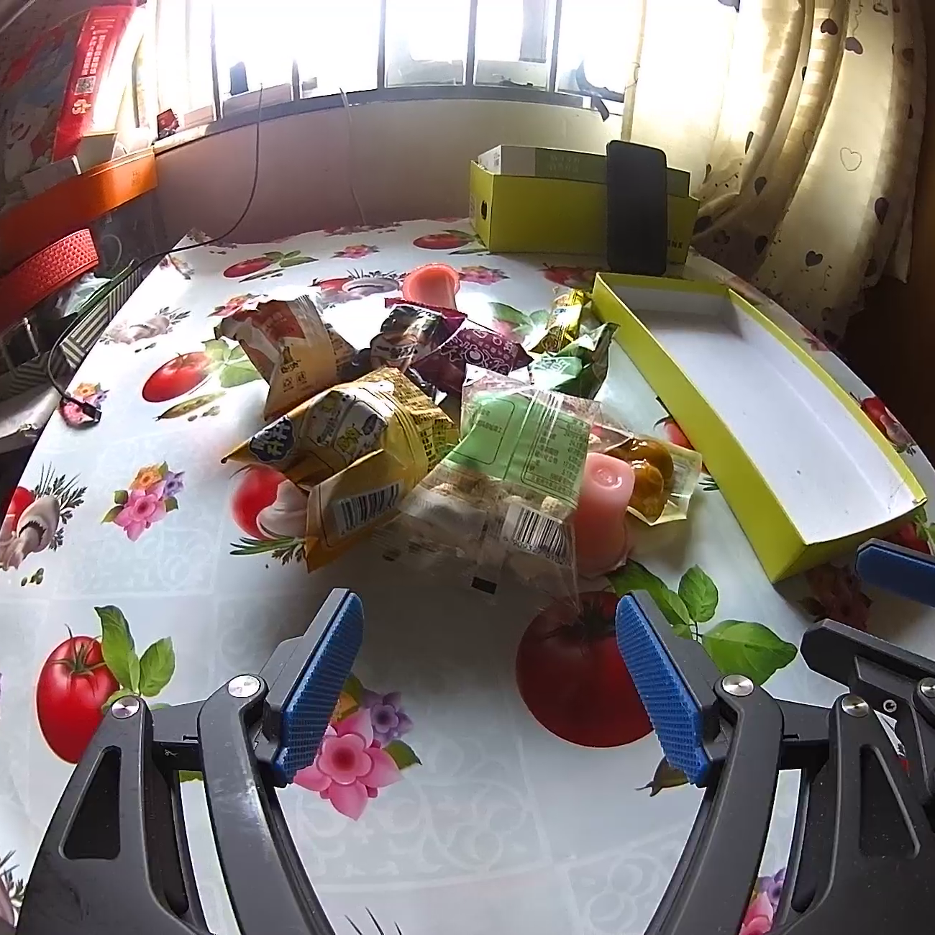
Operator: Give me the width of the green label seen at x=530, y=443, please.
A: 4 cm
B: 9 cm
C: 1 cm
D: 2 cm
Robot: A
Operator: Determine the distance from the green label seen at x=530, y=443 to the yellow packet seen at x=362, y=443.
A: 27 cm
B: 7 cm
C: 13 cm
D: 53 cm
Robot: B
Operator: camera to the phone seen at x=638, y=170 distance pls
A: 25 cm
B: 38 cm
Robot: B
